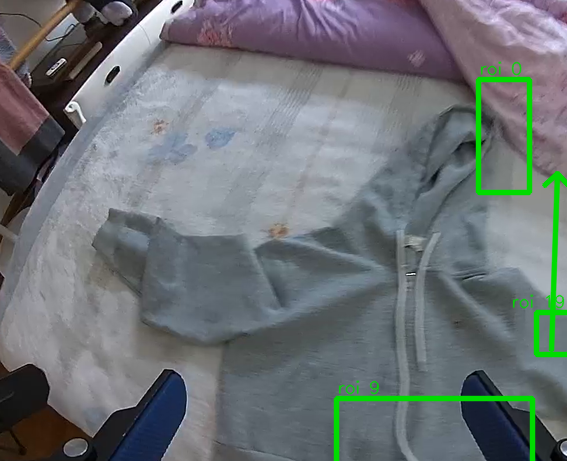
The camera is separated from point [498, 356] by 458 millimeters.
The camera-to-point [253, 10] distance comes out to 841 millimeters.
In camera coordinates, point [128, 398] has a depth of 525 millimeters.
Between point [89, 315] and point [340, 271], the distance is 472 millimeters.
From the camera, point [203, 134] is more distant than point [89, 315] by 152 millimeters.
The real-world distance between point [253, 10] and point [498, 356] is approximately 958 millimeters.
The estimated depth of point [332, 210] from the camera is 621 millimeters.
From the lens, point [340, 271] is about 564 millimeters away.
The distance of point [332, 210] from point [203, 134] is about 344 millimeters.
